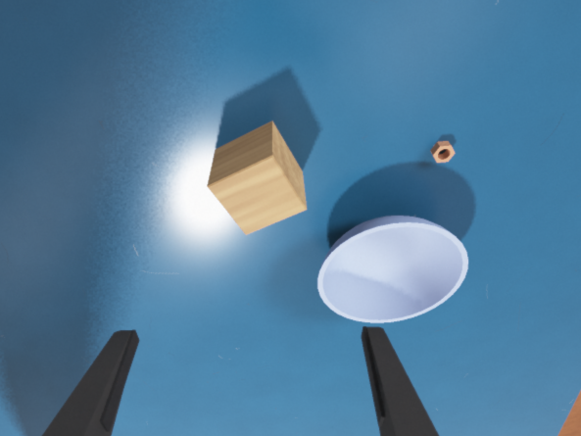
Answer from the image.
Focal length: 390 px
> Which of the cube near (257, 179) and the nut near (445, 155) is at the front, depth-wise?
The cube is nearer.
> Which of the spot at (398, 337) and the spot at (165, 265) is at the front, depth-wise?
The spot at (165, 265) is nearer.
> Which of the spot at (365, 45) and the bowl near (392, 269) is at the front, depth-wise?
The spot at (365, 45) is nearer.
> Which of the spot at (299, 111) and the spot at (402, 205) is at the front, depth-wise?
The spot at (299, 111) is nearer.
